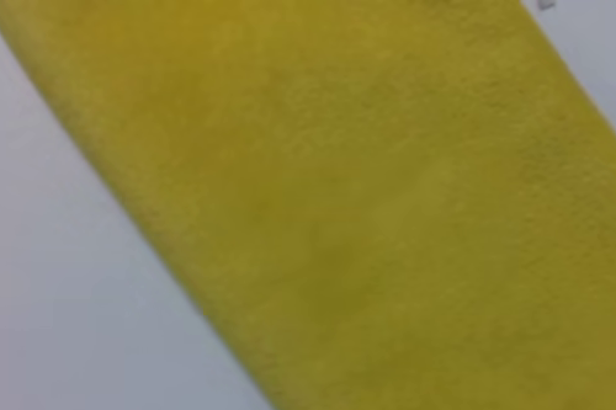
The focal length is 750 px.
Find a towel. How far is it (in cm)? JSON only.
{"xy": [398, 272], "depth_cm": 24.6}
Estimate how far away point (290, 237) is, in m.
0.25
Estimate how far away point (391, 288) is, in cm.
24.6
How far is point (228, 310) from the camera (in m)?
0.24
